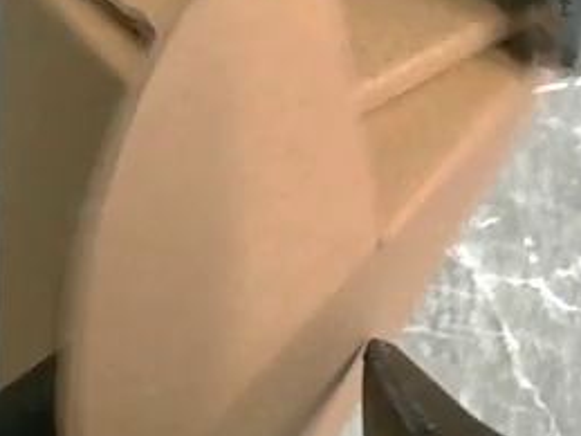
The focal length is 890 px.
1. Tell me how far into the scene the spot at (503, 349) sits, measured from the camera.
About 414 mm.
2. How much is the distance from the spot at (274, 219) to the spot at (503, 349)?
About 321 mm.
3. What depth would a depth sensor at the camera report for the spot at (532, 268)?
About 423 mm.
4. Determine the additional camera distance of the spot at (568, 324) over the spot at (198, 374).
About 334 mm.
